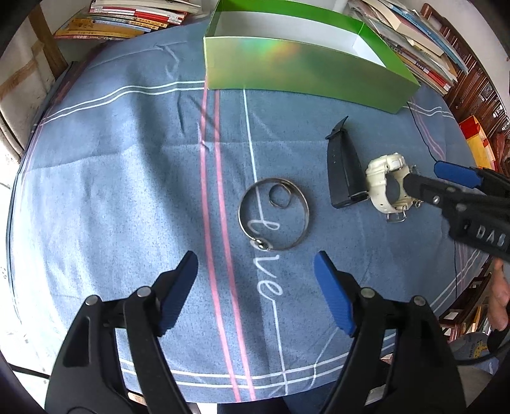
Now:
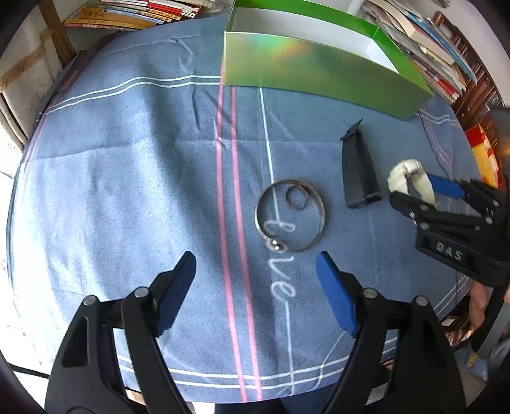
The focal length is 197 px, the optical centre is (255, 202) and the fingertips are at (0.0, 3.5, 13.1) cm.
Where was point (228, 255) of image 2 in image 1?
[213, 255]
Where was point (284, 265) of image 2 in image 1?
[270, 264]
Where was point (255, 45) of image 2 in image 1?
[237, 48]
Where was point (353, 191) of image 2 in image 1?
[339, 189]
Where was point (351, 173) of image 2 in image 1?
[336, 171]
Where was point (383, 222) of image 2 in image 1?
[372, 219]
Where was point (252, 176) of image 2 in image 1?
[236, 177]
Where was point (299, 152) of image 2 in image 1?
[282, 151]
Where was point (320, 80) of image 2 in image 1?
[305, 79]
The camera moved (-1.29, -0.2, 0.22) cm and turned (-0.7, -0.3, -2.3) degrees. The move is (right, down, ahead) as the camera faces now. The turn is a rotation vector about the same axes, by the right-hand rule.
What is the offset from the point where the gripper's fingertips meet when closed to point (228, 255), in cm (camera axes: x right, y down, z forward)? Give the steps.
Match in image 1: (213, 255)
Lens distortion: small
Without the rotation = (213, 255) rotated by (0.7, 0.3, 2.3) degrees = (212, 251)
Disparity in x = 212 − 228 = -16 px
Pixels from centre = 212 − 255 = -43 px
Depth = (focal length × move right − pixels from centre × move ahead) ÷ disparity = (197 × (-1.29) − (-43) × 0.22) ÷ (-16) = (-254.13 − (-9.46)) ÷ (-16) = -244.67 ÷ (-16) = 15.3 cm
Right of the camera ≈ -2.1 cm
Down from the camera ≈ 4.3 cm
From the fingertips = (right, down, depth) − fingertips = (-2.1, 4.3, 15.3) − (0.0, 3.5, 13.1) = (-2.1, 0.8, 2.2) cm
Would closing now pinch that exact spot? no
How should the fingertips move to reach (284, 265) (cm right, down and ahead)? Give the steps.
Match in image 1: (270, 264)
Lens distortion: too large to triangulate
Estimated depth ≈ 15.0 cm
Right of the camera ≈ 2.4 cm
Down from the camera ≈ 5.0 cm
From the fingertips = (right, down, depth) − fingertips = (2.4, 5.0, 15.0) − (0.0, 3.5, 13.1) = (2.4, 1.5, 1.9) cm
Would closing now pinch that exact spot? no
